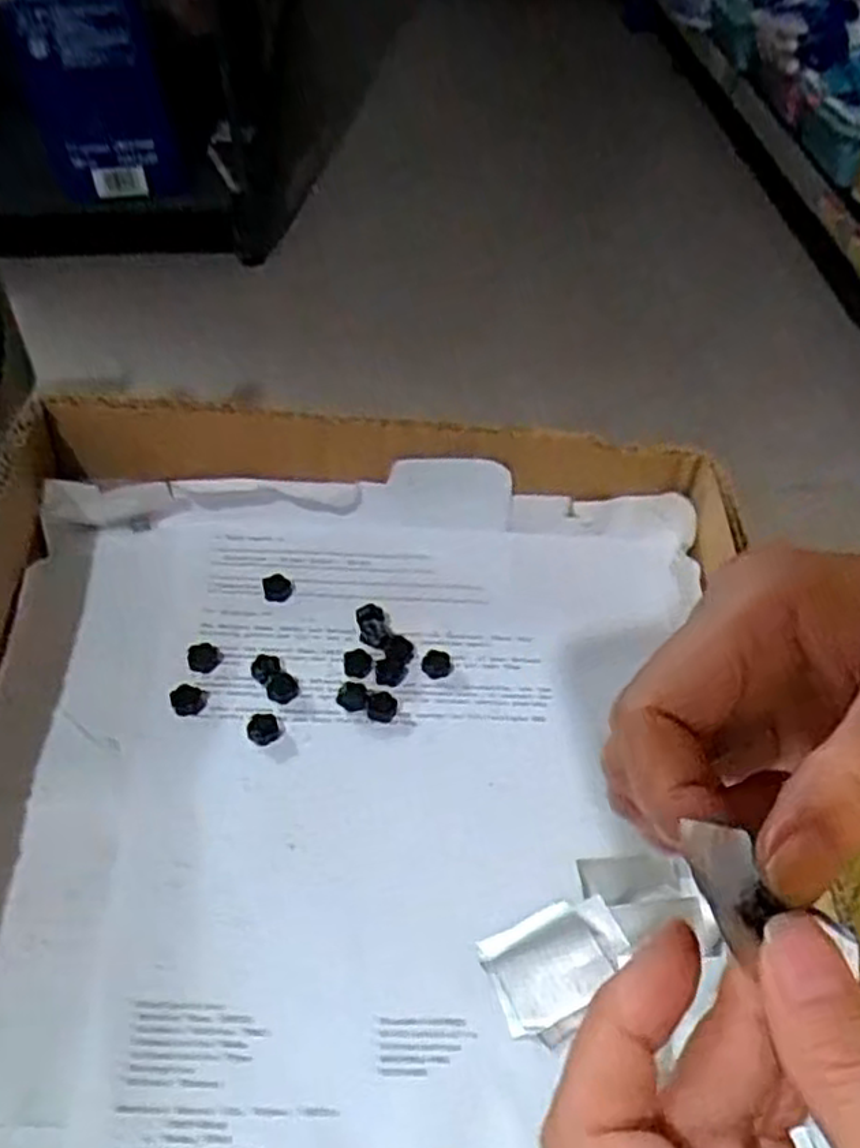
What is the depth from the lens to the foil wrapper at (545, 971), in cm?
30.0
